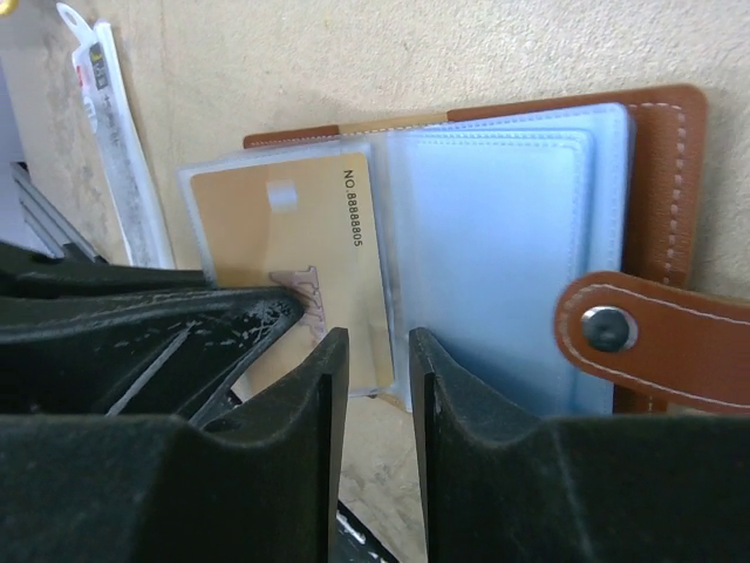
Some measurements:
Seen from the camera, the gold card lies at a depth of 14.7cm.
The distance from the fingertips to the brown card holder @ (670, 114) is 9.8cm.
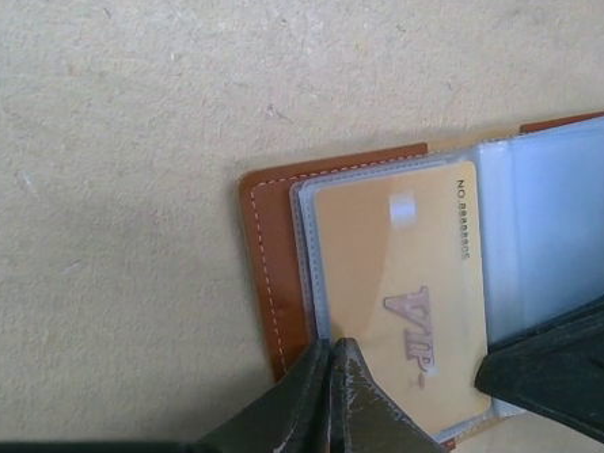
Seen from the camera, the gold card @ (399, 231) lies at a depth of 15.5cm.
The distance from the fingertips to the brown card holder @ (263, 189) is 4.8cm.
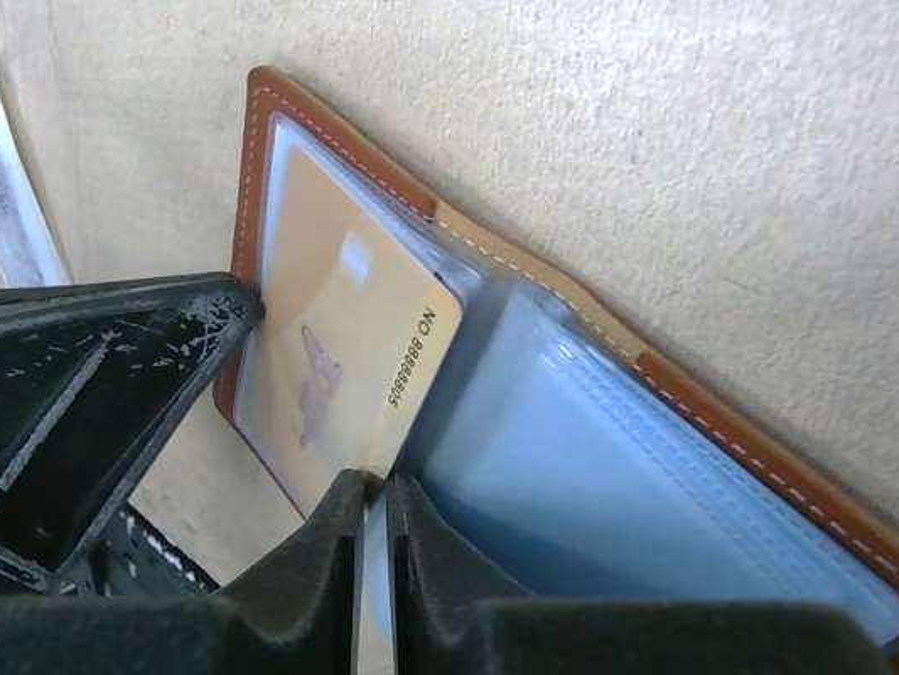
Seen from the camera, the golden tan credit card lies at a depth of 14.4cm.
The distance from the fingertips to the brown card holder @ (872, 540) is 9.2cm.
